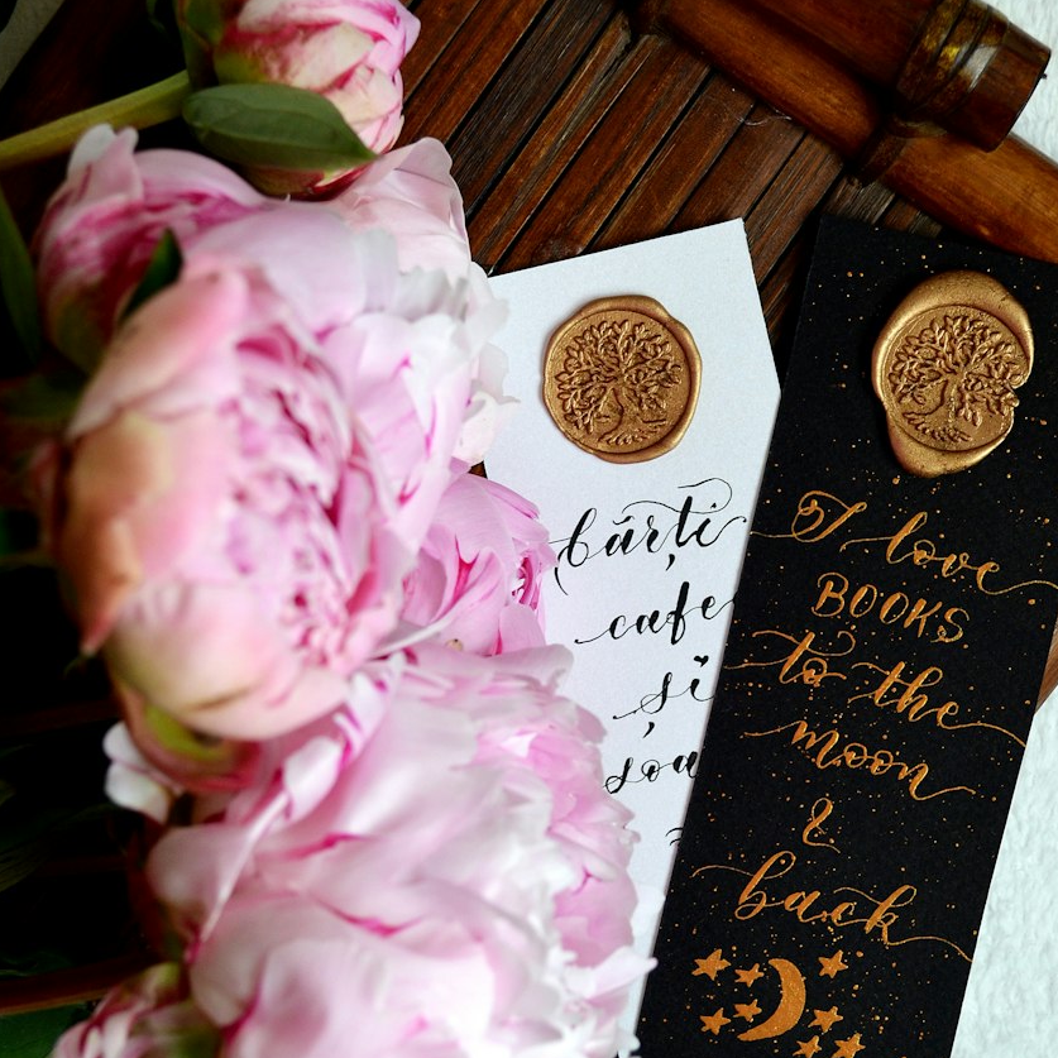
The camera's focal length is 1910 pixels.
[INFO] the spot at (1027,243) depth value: 36.5cm
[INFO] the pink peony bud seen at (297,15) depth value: 26.7cm
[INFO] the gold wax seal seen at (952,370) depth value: 36.9cm
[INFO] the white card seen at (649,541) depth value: 36.9cm
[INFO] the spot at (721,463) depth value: 36.9cm
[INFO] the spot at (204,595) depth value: 20.8cm
